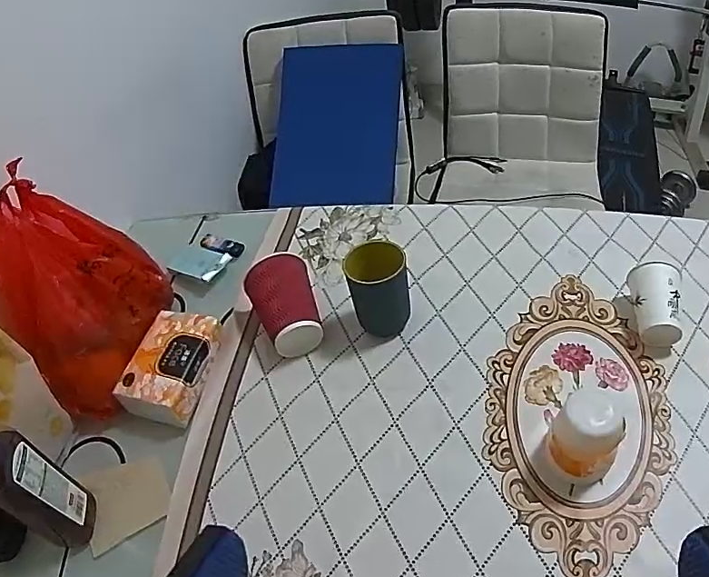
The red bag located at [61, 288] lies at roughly 62.9 centimetres from the camera.
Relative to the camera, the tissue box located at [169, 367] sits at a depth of 64.9 centimetres.
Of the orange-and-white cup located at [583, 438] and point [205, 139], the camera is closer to the orange-and-white cup located at [583, 438].
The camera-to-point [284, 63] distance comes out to 132.5 centimetres.
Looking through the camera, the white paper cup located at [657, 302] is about 58.8 centimetres away.
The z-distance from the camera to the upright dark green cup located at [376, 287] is 62.8 centimetres.
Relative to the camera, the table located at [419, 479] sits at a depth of 55.1 centimetres.
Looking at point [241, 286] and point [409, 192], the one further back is point [409, 192].
